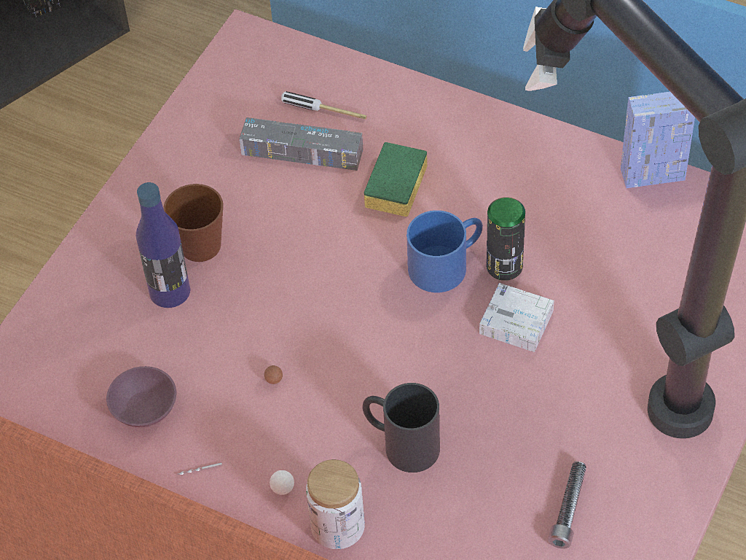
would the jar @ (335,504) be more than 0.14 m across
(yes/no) No
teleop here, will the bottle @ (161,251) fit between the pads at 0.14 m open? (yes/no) Yes
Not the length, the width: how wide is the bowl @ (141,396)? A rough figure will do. Best guess: 0.1 m.
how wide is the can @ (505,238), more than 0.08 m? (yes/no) No
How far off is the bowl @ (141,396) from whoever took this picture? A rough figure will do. Looks like 2.5 m.
